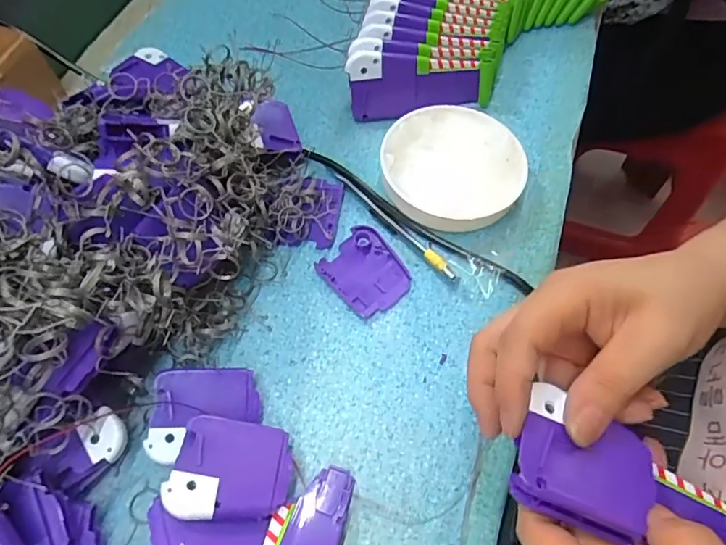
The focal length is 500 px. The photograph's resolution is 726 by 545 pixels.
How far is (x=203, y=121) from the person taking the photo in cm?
30.5

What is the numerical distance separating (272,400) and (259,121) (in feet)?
0.67

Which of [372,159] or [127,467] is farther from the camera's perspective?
[372,159]

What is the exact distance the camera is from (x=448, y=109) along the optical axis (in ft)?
1.30

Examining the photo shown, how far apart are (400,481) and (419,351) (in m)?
0.08

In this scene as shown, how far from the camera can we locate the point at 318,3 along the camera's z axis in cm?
48.0

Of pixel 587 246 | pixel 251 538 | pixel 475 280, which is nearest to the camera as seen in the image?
pixel 251 538

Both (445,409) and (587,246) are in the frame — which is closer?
(445,409)

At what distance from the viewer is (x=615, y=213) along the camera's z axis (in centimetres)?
124.2

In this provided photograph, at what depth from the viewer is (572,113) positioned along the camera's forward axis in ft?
1.41

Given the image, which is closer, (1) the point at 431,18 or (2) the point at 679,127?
(1) the point at 431,18

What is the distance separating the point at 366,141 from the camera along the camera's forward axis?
0.41 metres

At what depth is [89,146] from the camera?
1.059ft

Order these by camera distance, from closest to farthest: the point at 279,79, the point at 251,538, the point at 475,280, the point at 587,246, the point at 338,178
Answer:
the point at 251,538 → the point at 475,280 → the point at 338,178 → the point at 279,79 → the point at 587,246

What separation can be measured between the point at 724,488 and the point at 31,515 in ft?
1.14

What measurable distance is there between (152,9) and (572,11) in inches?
15.84

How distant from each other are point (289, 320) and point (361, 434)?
8.9 centimetres

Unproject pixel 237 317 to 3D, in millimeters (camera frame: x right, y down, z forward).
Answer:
(-85, 31, 336)

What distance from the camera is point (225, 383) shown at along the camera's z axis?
299mm

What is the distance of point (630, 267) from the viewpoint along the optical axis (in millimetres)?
247

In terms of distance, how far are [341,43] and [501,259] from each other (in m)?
0.23

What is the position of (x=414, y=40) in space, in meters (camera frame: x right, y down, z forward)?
(0.041, -0.187, 0.402)

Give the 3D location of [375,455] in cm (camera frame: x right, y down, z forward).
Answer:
(0.8, 11.0, 29.8)
